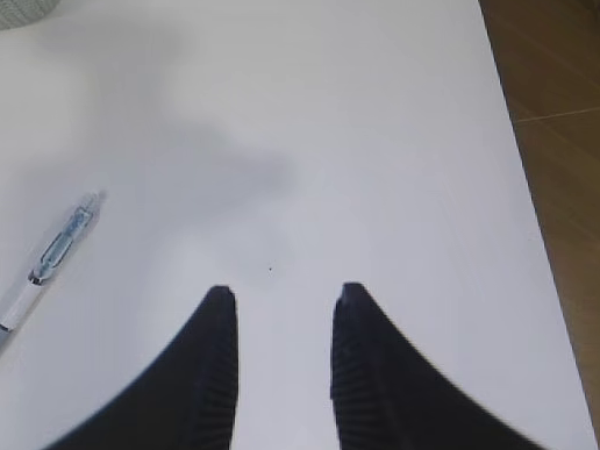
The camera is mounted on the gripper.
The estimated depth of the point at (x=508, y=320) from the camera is 393 mm.
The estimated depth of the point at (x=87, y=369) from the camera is 358 mm.
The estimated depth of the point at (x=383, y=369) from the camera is 86 mm.
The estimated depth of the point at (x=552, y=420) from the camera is 387 mm.
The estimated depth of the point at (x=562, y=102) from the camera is 1216 mm.
